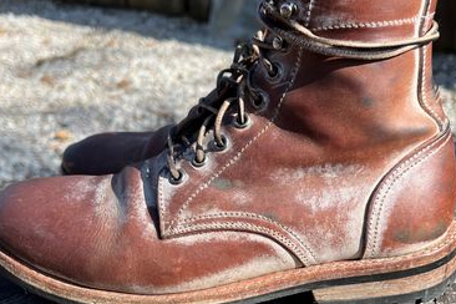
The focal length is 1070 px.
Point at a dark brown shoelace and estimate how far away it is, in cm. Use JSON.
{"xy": [257, 97], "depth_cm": 66.3}
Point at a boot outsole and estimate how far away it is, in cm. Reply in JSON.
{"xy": [258, 290], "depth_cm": 67.2}
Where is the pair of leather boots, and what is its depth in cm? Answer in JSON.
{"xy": [266, 168], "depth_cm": 66.2}
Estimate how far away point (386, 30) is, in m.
0.630
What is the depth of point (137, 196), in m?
0.666
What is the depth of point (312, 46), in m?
0.632
